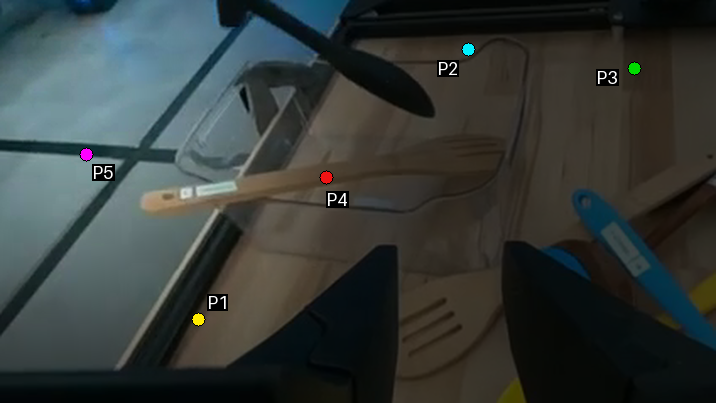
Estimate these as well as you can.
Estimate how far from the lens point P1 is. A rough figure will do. 46 centimetres
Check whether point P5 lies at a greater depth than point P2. yes
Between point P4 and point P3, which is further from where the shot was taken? point P3
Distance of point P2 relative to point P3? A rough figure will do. 18 centimetres
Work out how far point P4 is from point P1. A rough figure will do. 16 centimetres
